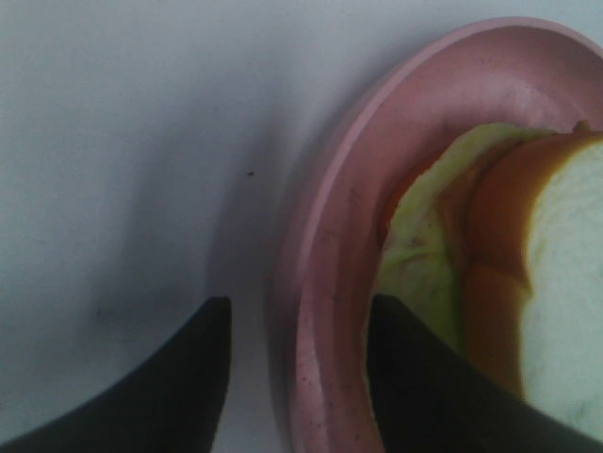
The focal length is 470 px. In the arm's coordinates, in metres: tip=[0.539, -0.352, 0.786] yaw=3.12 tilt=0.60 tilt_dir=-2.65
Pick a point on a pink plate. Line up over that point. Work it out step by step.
Pink plate: pixel (524, 71)
Going straight down, the gripper lands at: (291, 324)
Gap right in the picture ≈ 0.106 m
Gap up in the picture ≈ 0.079 m
Picture right, in the arm's axes = (cos(yaw), sin(yaw)) = (cos(3.12), sin(3.12)) = (-1.000, 0.022)
Picture up, in the arm's axes = (-sin(yaw), cos(yaw)) = (-0.022, -1.000)
Move = gap right · picture right + gap up · picture up = 0.106 · (-1.000, 0.022) + 0.079 · (-0.022, -1.000) = (-0.108, -0.077) m
Goal = tip + move = (0.539, -0.352) + (-0.108, -0.077) = (0.431, -0.429) m
Length of the move = √((-0.108)² + (-0.077)²) = 0.133 m
Lined up before the move (within 0.02 m)? 0.133 ≥ 0.02, so no
